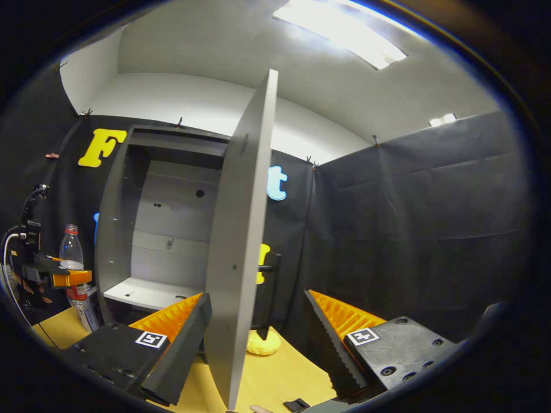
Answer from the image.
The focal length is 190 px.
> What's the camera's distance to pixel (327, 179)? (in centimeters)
It's 126.9 centimeters away.
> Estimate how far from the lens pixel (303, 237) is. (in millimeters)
The camera is 1312 millimeters from pixel (303, 237).
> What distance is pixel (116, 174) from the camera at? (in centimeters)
39.5 centimeters.
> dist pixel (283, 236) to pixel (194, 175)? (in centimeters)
About 74.7 centimeters.
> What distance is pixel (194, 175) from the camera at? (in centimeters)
Around 73.9 centimeters.
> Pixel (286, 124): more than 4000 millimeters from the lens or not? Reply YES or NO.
NO
